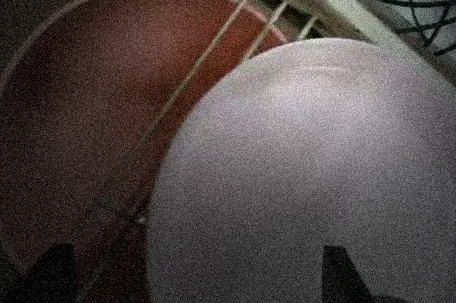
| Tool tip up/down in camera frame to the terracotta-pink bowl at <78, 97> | up |
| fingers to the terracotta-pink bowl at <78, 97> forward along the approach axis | 155 mm |
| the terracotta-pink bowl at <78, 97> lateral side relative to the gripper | left |
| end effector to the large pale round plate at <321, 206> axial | 64 mm |
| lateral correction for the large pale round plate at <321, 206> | right |
